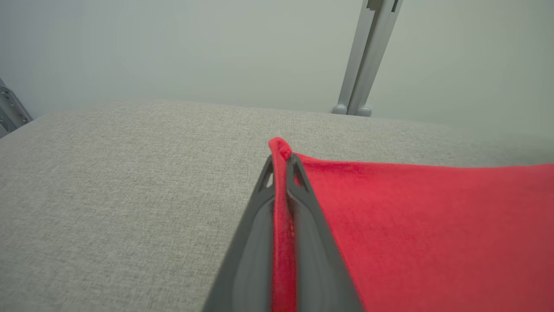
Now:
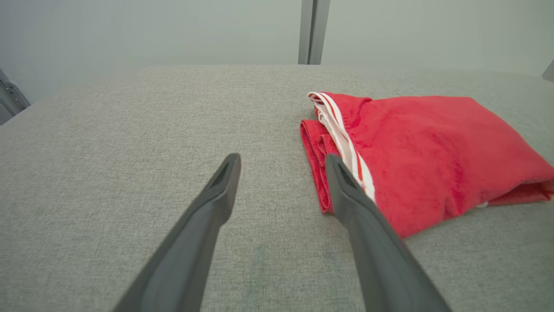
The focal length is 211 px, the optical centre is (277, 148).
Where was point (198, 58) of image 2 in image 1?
[220, 80]
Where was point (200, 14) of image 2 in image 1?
[227, 28]
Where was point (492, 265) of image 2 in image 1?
out of view
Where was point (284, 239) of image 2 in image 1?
out of view
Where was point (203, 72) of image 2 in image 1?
[221, 131]
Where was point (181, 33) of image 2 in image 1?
[202, 48]
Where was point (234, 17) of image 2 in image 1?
[269, 35]
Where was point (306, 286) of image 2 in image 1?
out of view
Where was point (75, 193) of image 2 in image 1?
out of view
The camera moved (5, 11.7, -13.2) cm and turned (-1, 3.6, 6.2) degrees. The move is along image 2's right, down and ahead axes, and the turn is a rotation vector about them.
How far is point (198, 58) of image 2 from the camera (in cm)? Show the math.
In image 1: (220, 80)
Lens distortion: small
With the camera's turn undone = (220, 80) rotated by (1, -3.6, -6.2) degrees = (198, 82)
Parallax in y = 82 - 58 = 24 px
Pixels from centre = 82 - 148 = -66 px
Depth = (focal length * move down - pixels from centre * move ahead) / parallax = (211 * 11.7 - (-66) * (-13.2)) / 24 = (2468.7 - 871.2) / 24 = 1597.5 / 24 = 66.6 cm
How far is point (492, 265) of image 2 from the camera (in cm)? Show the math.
In image 1: out of view, so can't triangulate
Depth ≈ 14.2 cm
